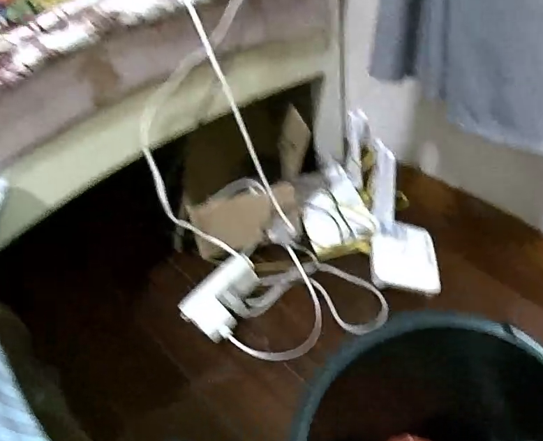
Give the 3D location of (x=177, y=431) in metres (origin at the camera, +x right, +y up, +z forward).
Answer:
(-0.142, -0.286, 0.539)

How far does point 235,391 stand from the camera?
57.7 centimetres

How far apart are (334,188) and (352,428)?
0.56 m

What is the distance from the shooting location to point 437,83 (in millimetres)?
528

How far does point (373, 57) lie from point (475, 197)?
0.35 meters

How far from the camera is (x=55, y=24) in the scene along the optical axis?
459 mm

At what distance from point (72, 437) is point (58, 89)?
44.6 centimetres

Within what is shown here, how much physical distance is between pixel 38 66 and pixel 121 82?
129 millimetres

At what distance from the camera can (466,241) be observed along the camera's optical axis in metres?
0.74

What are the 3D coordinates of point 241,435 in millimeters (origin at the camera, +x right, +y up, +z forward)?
(-47, -283, 521)

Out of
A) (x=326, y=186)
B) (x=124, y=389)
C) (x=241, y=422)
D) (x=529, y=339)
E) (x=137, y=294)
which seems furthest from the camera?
(x=326, y=186)

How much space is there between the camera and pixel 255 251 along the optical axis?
790mm

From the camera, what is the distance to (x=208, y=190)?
855 millimetres

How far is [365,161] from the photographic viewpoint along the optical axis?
890 millimetres

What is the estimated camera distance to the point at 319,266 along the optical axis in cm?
73.5

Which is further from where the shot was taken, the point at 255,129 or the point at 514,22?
the point at 255,129

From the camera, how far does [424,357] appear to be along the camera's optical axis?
0.36 metres

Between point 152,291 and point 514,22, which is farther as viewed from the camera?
point 152,291

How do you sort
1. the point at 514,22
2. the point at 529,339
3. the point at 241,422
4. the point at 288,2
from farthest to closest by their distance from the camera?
1. the point at 288,2
2. the point at 241,422
3. the point at 514,22
4. the point at 529,339

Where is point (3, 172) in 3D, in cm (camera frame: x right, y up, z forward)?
(-35.5, 8.6, 48.7)

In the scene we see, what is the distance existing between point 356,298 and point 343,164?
1.246ft

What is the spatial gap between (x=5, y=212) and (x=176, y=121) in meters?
0.28

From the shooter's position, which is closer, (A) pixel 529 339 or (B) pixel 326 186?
(A) pixel 529 339
